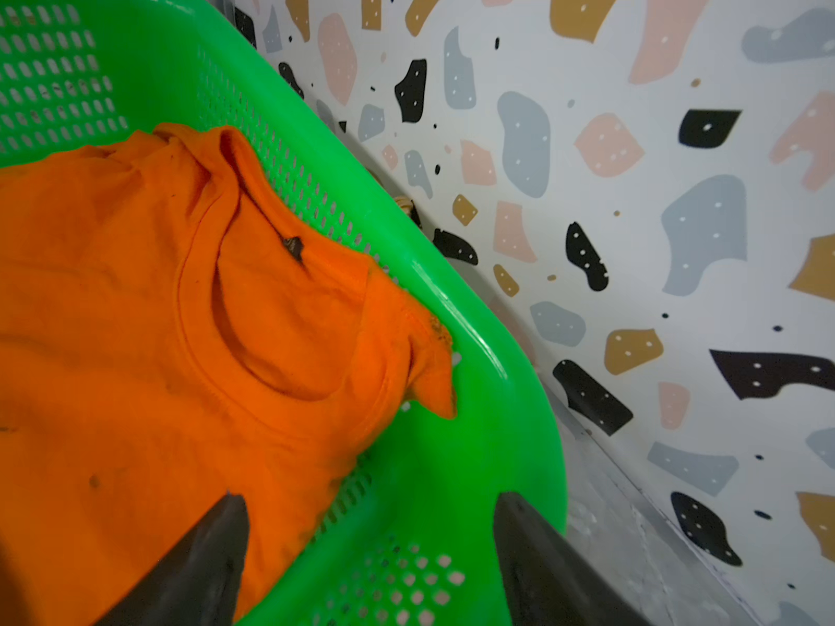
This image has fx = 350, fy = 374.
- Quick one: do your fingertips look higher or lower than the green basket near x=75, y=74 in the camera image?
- In the camera image, the fingertips appear lower than the green basket near x=75, y=74.
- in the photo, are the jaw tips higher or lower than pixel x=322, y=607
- The jaw tips are higher in the photo.
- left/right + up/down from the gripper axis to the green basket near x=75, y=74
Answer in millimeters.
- The alignment correction needed for the green basket near x=75, y=74 in the tool frame is 193 millimeters left and 114 millimeters up.
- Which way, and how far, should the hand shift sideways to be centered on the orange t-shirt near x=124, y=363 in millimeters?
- Taken left-right from the claw, the orange t-shirt near x=124, y=363 is located 129 millimeters left.
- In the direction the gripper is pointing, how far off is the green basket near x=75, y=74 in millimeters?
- The approach depth from the fingertips to the green basket near x=75, y=74 is about 199 millimeters.
